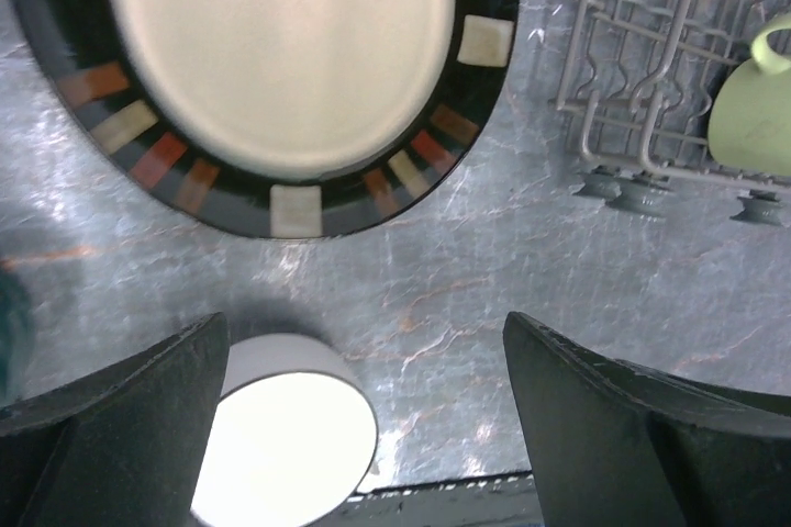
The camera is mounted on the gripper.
<question>On which side should I place a label so it stays clear of the green-rimmed plate near column 256, row 202, right or left?</question>
<answer>right</answer>
<question>Suppose the light-green mug near column 770, row 114 gets bumped leftward in the photo. Does that move it toward the centre?</question>
<answer>yes</answer>
<question>In an image editor, if I drag the light-green mug near column 770, row 114 horizontally until it overlaps the gripper, which direction, right or left, do I drag?</question>
<answer>left</answer>
<question>Starting from the centre of the picture, which direction leads away from the green-rimmed plate near column 256, row 202, right or left?</question>
<answer>right</answer>
